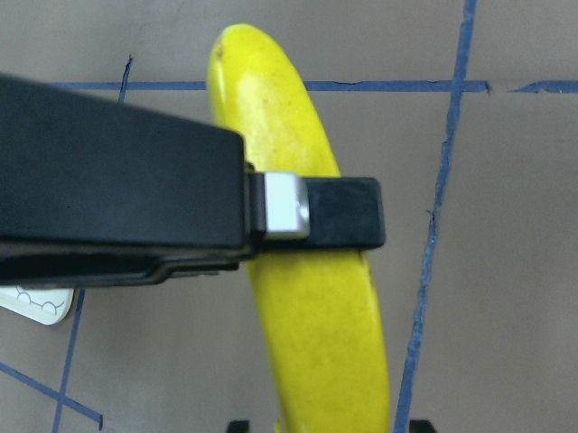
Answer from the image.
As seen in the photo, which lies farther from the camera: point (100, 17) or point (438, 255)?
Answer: Point (100, 17).
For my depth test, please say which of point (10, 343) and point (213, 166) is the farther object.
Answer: Point (10, 343).
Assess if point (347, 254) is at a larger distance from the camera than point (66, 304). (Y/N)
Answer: N.
